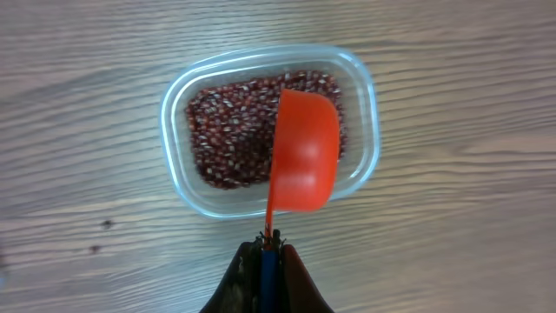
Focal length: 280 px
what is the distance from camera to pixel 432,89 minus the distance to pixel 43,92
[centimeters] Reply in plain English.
How much farther pixel 432,89 is than pixel 43,92 from the camera: 5.1 centimeters.
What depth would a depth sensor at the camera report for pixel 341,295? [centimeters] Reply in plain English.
The camera is separated from pixel 341,295 by 31.7 centimeters.
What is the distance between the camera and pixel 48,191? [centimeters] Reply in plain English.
Measured from the camera, pixel 48,191 is 25.6 centimeters away.
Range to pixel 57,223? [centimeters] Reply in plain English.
Looking through the camera, pixel 57,223 is about 26.1 centimeters away.
